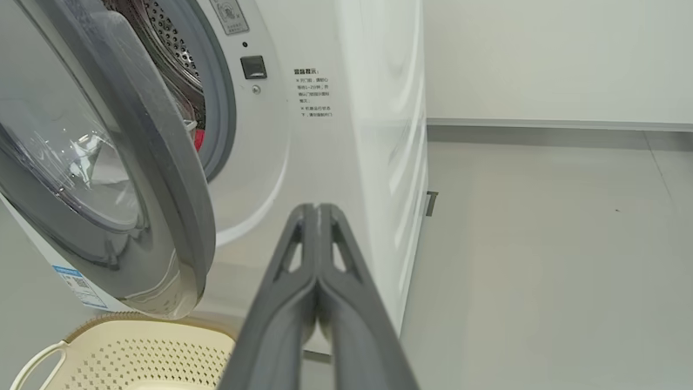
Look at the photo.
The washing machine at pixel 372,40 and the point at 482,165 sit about 0.689 m from each other.
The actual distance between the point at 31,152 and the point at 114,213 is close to 0.129 m.
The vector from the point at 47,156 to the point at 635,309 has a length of 0.849 m.
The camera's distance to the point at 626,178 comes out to 0.931 m.
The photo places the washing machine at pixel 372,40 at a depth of 0.416 m.
